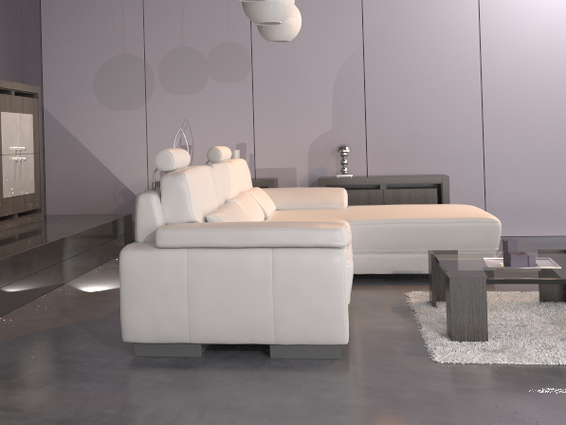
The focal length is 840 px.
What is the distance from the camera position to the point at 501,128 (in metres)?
7.45

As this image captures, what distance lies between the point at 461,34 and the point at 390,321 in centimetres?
399

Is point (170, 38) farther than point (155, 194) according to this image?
Yes

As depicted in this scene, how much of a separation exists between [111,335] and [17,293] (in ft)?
3.12

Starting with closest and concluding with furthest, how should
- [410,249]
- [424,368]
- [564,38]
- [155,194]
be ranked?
[424,368], [155,194], [410,249], [564,38]

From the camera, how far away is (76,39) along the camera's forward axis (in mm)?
7650

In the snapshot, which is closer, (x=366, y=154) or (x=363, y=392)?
(x=363, y=392)

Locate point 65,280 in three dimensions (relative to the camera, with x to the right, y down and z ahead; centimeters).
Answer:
(-140, 44, 539)

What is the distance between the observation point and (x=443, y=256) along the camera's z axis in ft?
14.4

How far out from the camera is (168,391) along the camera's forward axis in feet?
9.94

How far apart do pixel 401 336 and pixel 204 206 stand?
105cm

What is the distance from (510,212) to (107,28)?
3.97 m

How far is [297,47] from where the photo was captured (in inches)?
296

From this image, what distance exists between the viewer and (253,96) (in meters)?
7.58

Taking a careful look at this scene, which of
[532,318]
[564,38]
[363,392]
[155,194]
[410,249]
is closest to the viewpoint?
[363,392]

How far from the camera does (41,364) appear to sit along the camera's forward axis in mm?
3396

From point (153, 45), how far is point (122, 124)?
0.79 metres

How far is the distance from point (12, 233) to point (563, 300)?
346cm

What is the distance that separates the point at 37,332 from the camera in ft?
13.1

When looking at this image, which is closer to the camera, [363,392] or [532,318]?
[363,392]

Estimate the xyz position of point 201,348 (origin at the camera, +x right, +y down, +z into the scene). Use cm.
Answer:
(-34, 56, 351)

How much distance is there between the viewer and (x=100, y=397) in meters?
2.95

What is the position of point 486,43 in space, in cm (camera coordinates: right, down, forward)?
(177, -148, 740)
